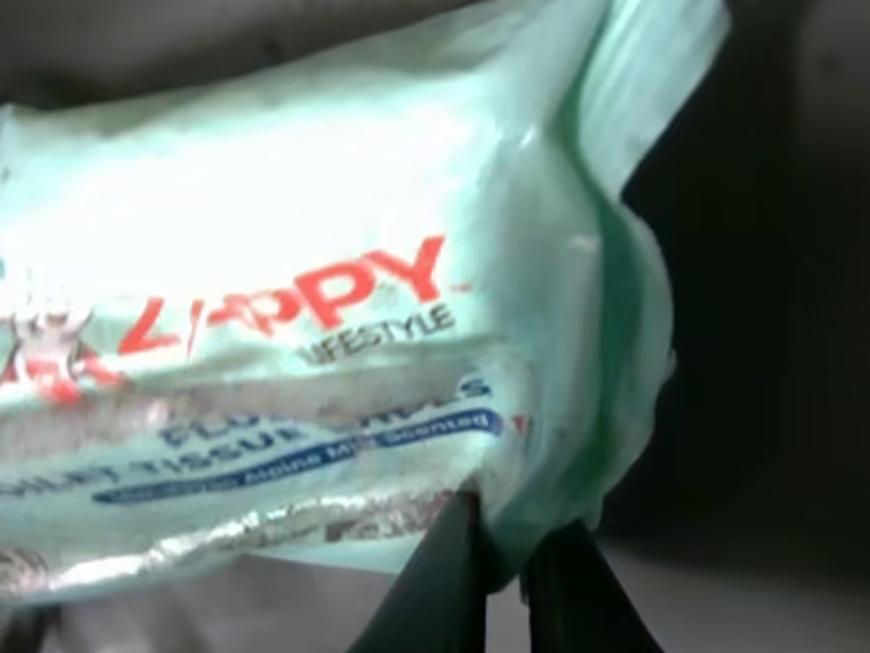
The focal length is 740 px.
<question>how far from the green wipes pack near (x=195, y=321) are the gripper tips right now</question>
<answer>approx 1.8in</answer>
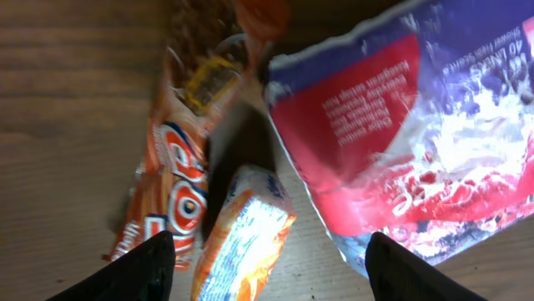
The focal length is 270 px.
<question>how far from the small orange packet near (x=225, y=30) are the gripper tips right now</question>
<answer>approx 3.8in</answer>
